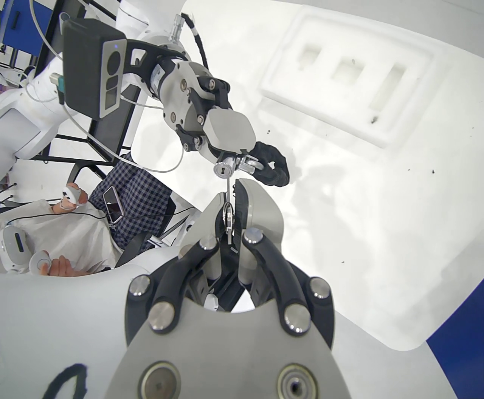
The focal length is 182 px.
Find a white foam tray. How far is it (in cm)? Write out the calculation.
Pixel: (325, 102)
Edges: (332, 124), (377, 21)
Span in pixels = √((377 − 332)² + (124 − 21)²) = 112 px
Real span ≈ 22.4 cm
Depth = focal length × real span ÷ span in pixels = 182 × 22.4 ÷ 112 = 36.4 cm
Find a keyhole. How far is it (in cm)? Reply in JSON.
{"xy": [223, 171], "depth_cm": 16.6}
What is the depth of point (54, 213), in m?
0.66
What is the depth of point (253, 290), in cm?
8.7
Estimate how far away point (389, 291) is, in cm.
36.2
